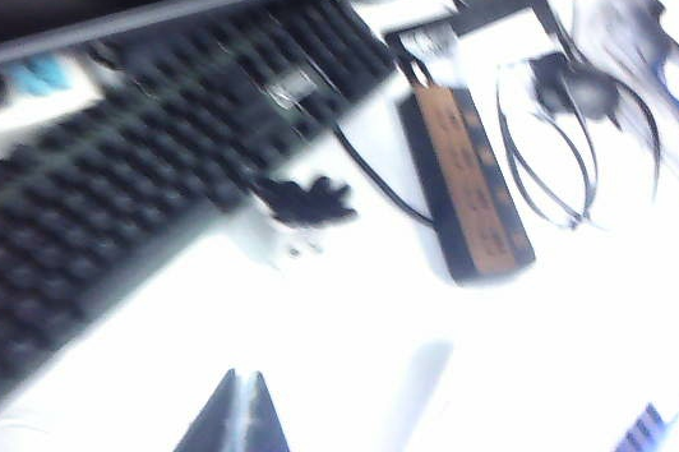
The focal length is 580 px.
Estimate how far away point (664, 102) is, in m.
0.686
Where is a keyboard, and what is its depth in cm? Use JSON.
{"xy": [15, 257], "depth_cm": 35.9}
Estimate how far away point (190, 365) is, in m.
0.402
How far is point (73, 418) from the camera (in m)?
0.364
